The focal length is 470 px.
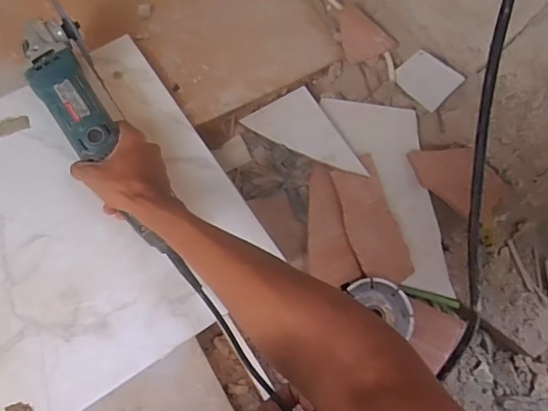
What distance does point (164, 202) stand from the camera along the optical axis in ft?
1.542

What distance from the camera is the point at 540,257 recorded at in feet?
2.256

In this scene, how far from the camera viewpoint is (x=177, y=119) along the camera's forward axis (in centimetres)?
62.1

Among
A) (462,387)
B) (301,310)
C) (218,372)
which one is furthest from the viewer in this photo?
(462,387)

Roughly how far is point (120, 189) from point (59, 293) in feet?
0.535

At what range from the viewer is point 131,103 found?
612 millimetres

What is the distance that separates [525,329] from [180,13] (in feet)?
2.102

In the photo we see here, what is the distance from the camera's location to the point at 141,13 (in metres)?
0.688

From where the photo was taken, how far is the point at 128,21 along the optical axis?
2.231 feet

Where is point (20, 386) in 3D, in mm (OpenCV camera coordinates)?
(-291, 207, 487)

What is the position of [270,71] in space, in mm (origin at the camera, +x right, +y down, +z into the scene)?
(-12, -199, 712)

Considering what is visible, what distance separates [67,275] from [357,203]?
15.72 inches

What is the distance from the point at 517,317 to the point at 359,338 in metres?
0.389

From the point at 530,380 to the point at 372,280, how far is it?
239 mm

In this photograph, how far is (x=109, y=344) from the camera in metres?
0.520

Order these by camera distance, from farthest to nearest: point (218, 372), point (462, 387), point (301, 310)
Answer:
1. point (462, 387)
2. point (218, 372)
3. point (301, 310)

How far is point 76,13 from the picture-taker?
0.670 m

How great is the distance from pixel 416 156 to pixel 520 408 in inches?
13.86

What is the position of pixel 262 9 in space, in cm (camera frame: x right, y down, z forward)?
(-2.5, -30.5, 74.1)

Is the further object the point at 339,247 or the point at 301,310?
the point at 339,247

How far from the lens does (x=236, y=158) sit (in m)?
0.682
